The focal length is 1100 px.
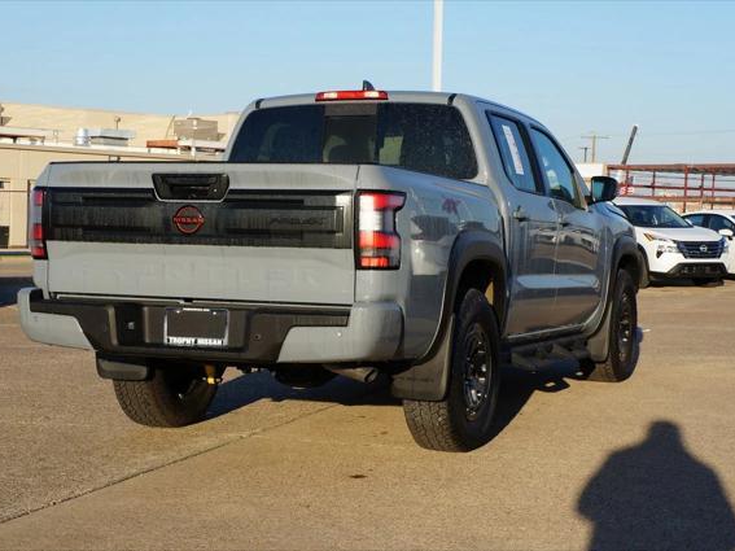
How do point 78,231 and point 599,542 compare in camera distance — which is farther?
point 78,231

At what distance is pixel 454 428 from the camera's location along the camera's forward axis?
6.22 m

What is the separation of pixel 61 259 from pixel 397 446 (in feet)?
7.55

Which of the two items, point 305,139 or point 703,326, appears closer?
point 305,139

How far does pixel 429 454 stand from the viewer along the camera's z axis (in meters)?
6.53

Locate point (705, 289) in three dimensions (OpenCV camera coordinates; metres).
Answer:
(7.04, 0.30, 22.96)

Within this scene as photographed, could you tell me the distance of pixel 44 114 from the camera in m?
70.8

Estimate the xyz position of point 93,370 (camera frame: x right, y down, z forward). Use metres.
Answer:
(-2.43, 0.84, 9.73)

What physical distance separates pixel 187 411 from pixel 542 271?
8.61ft

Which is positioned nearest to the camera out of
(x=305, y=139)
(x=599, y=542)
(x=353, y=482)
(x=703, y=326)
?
(x=599, y=542)

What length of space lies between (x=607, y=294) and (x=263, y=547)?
5103mm

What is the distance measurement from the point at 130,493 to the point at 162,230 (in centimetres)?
135

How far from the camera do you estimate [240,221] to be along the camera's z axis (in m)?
5.46

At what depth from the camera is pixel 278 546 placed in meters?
4.71

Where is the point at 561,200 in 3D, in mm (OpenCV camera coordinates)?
(1447, -560, 8192)

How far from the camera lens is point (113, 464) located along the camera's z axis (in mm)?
6161

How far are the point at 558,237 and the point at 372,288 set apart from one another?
9.81ft

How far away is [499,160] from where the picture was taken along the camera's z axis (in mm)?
7173

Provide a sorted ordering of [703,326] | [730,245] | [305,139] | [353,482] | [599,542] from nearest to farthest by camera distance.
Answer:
1. [599,542]
2. [353,482]
3. [305,139]
4. [703,326]
5. [730,245]

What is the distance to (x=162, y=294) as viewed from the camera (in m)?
5.72

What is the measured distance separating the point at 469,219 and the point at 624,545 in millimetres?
2175

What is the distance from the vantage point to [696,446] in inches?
272

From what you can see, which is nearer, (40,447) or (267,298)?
(267,298)
